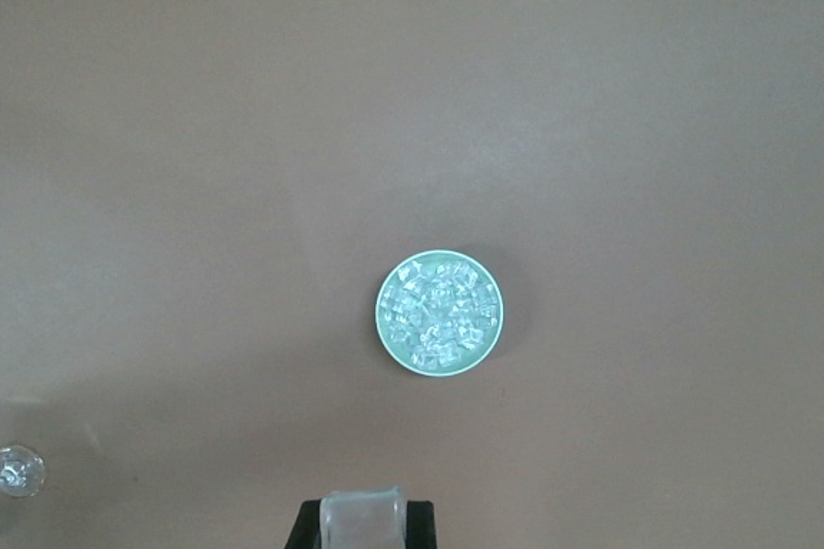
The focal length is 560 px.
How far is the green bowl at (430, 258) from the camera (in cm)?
59.5
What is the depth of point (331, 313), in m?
0.639
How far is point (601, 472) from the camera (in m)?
0.666
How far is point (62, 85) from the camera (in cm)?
60.1
